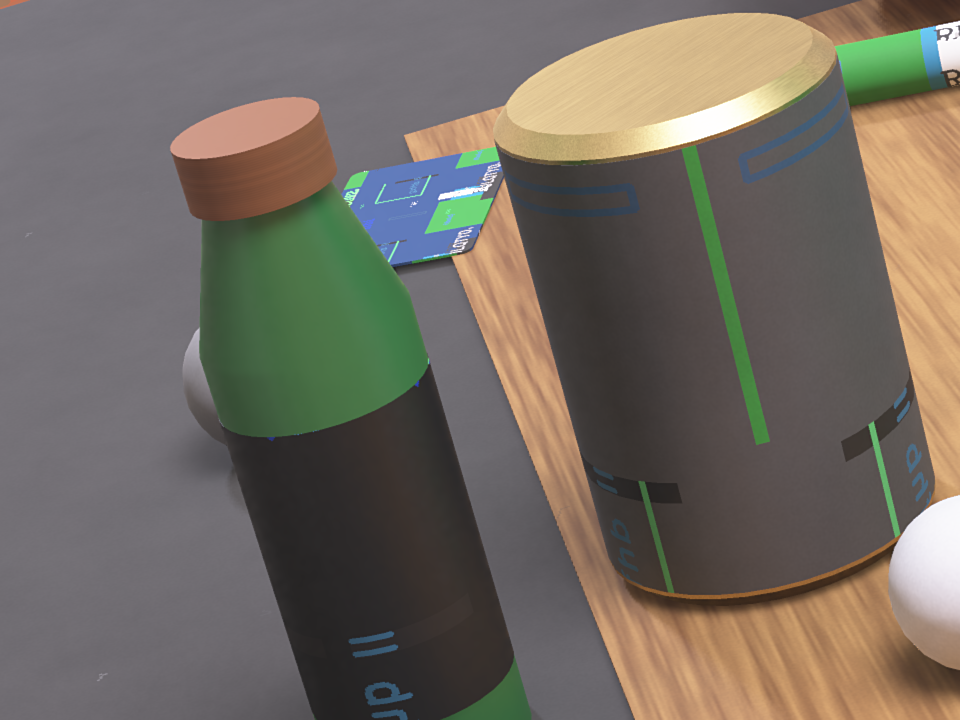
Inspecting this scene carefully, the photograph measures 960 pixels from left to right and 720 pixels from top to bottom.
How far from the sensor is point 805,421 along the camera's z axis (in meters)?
0.692

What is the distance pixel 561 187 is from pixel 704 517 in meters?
0.078

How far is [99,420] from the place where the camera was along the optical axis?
2.998 ft

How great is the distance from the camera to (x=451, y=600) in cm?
66.6

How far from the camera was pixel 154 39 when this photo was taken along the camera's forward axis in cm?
126.0

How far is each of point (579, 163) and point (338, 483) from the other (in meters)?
0.083

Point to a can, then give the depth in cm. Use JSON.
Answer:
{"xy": [718, 306], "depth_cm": 68.0}

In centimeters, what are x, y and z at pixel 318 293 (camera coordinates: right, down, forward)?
(-3.1, -1.3, 64.1)

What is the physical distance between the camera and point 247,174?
633 millimetres

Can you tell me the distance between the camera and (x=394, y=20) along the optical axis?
1.199 metres

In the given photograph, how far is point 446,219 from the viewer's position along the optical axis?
98.2 cm

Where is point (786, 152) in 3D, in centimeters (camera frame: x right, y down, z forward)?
(6.2, -4.2, 67.5)

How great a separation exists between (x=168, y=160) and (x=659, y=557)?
442 mm

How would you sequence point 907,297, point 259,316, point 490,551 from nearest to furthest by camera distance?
point 259,316 → point 490,551 → point 907,297

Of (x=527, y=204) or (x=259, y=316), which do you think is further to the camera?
(x=527, y=204)

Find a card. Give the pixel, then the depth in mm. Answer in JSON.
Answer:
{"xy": [426, 204], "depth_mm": 999}

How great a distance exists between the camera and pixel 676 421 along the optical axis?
0.692 meters

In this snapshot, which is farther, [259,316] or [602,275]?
[602,275]
